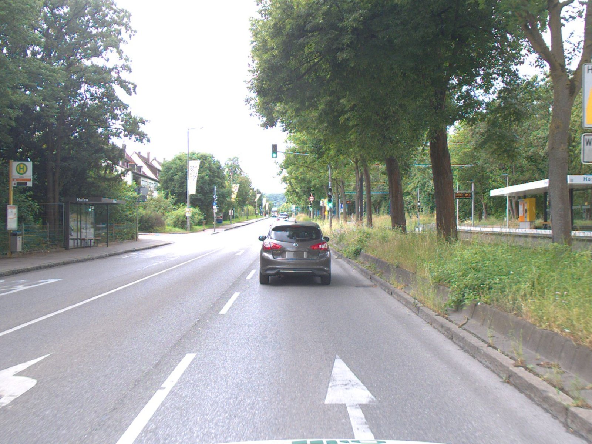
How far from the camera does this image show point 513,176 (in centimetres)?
5094

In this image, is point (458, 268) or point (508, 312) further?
point (458, 268)

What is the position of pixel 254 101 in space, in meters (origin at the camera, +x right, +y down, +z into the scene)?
(-1.28, -3.55, 18.42)

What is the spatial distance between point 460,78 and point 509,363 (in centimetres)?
1087

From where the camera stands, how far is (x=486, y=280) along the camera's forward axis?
8.92m

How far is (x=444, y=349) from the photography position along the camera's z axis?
728 cm

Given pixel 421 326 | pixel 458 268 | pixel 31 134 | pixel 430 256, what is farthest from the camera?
pixel 31 134

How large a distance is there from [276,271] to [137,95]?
1833 cm

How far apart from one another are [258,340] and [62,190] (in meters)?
25.7

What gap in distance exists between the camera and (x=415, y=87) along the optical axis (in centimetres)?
1720

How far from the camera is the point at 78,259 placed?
2424cm

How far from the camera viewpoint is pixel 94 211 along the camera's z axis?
33545 millimetres

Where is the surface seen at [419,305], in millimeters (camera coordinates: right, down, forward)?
(2085, 1342, 10041)

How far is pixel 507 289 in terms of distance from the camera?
8202 mm

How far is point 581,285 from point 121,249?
2855 centimetres

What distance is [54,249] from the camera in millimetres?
27752

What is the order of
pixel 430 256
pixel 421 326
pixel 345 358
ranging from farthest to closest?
pixel 430 256 → pixel 421 326 → pixel 345 358

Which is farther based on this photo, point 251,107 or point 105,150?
point 105,150

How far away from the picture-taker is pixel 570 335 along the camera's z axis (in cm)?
585

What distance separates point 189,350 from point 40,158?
2800 cm

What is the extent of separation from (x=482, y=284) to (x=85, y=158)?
80.8ft

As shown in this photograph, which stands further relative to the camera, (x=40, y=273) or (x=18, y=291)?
(x=40, y=273)

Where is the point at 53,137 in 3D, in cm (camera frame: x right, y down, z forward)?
(-1177, -390, 2924)
